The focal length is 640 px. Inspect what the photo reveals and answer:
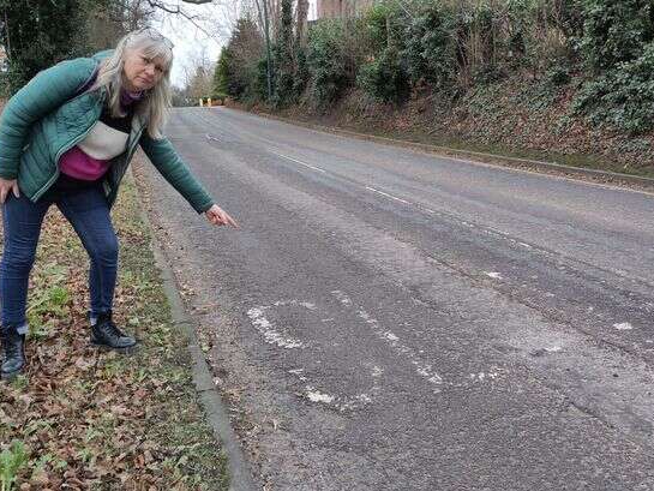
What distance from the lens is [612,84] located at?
1520 cm

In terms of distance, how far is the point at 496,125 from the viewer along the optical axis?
761 inches

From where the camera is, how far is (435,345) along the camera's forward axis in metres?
4.71

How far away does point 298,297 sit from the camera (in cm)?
589

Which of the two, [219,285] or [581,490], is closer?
[581,490]

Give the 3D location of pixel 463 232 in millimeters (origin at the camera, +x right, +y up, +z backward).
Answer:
(1773, 171, -8270)

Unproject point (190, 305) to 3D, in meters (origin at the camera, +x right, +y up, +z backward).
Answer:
(-1.23, -0.54, -5.79)

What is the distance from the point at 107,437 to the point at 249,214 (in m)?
6.64

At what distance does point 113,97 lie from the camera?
11.5 ft

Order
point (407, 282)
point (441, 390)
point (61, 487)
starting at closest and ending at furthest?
point (61, 487) < point (441, 390) < point (407, 282)

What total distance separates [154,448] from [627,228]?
7.16m

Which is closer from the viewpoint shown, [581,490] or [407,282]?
[581,490]

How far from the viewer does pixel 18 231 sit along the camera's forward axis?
146 inches

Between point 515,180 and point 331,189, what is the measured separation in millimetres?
3970

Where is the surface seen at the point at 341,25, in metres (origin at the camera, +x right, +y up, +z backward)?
(0.71, 10.79, -31.49)

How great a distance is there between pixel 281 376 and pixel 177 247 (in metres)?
3.97

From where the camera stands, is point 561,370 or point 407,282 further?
point 407,282

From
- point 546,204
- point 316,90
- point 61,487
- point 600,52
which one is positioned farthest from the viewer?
point 316,90

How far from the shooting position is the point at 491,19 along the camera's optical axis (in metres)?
20.3

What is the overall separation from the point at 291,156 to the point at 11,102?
582 inches

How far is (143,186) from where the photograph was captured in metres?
12.9

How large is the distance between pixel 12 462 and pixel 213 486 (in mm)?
915

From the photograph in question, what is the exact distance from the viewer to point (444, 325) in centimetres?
508
